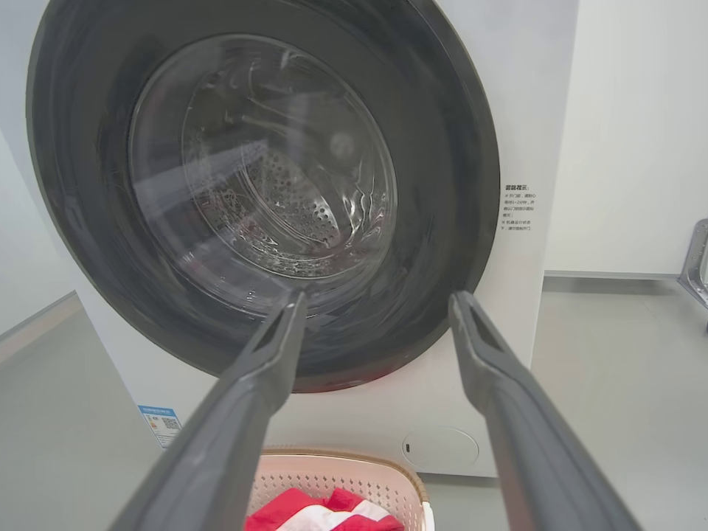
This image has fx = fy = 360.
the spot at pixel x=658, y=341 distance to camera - 78.2 cm
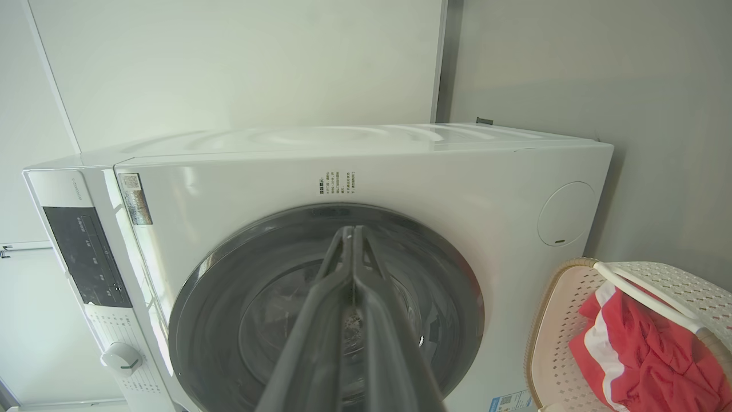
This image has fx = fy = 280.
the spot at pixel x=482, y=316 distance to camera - 46.1 cm
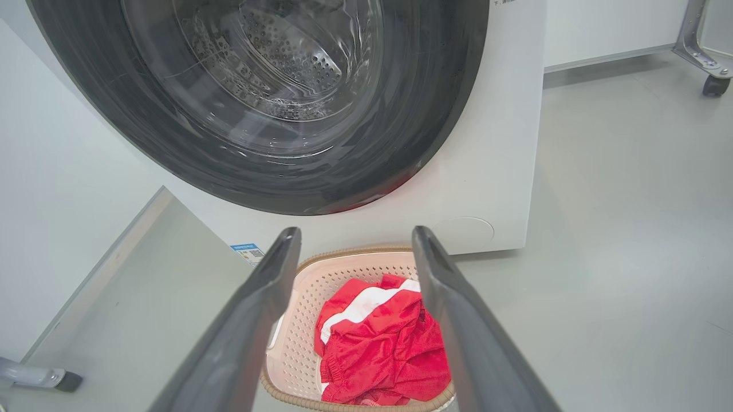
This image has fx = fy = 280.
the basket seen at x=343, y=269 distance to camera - 51.0 cm
